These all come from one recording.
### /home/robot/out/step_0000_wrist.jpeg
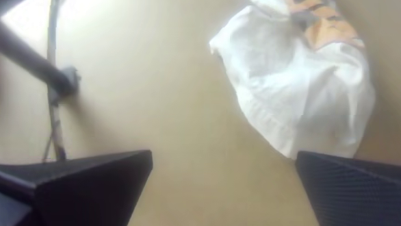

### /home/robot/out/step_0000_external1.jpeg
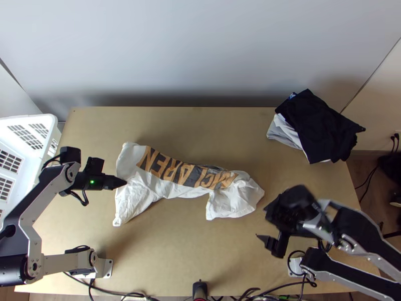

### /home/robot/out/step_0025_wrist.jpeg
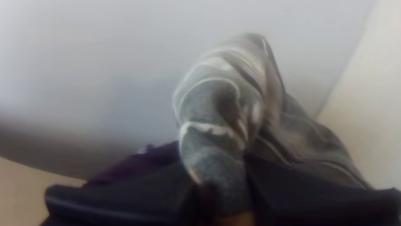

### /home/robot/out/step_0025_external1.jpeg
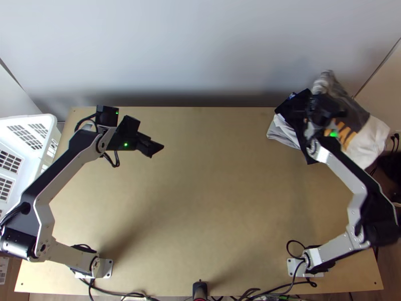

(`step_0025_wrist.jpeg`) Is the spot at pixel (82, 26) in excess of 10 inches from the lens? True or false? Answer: true
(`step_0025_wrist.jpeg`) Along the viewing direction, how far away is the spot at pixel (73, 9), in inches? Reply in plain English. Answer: It's about 13.6 inches away.
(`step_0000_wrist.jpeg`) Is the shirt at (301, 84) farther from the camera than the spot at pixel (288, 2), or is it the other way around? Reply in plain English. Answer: Probably the spot at pixel (288, 2).
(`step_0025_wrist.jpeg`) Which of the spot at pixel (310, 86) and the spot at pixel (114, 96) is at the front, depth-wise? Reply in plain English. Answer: Going with the spot at pixel (114, 96).
